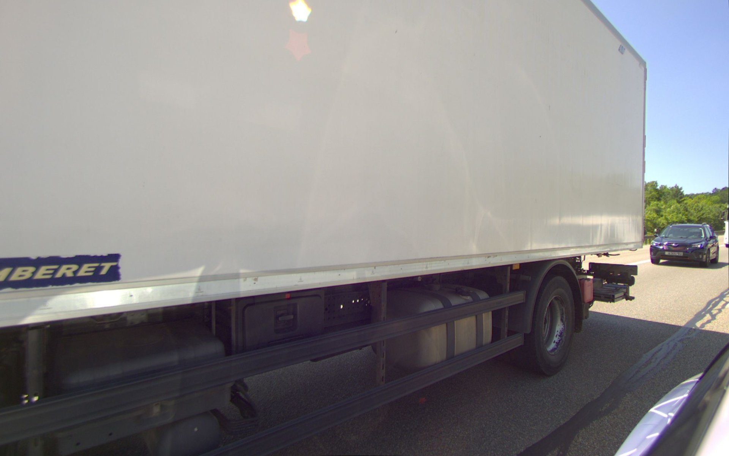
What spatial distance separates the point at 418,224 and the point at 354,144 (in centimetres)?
66

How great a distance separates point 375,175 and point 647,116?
5725mm

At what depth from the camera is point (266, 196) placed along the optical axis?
67.0 inches

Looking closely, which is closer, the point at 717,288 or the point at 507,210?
the point at 507,210

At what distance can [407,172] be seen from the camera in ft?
6.96

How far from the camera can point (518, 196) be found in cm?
319

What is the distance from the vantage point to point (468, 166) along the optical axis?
9.01 feet

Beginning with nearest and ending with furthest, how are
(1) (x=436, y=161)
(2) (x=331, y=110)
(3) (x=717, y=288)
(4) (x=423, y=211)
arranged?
(2) (x=331, y=110) < (4) (x=423, y=211) < (1) (x=436, y=161) < (3) (x=717, y=288)

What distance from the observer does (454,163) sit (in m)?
2.64

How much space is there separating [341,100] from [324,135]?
0.23m

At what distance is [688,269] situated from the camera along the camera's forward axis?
13.3 meters

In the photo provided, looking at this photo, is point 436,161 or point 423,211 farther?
point 436,161

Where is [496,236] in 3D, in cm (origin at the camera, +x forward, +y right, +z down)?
(296, 107, 10)

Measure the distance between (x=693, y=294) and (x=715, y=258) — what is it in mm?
11335

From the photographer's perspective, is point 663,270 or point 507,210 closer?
point 507,210

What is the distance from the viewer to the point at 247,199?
4.94 ft

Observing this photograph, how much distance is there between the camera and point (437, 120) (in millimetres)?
2458

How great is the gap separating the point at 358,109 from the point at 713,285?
12.2m

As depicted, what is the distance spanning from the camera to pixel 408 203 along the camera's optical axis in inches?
86.1

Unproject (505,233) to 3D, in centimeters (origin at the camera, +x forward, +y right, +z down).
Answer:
(305, 118, 8)

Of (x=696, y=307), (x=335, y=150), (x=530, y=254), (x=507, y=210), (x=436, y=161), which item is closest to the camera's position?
(x=335, y=150)

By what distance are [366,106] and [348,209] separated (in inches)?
20.6

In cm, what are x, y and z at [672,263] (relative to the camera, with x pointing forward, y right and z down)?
(1573, 1307, 158)
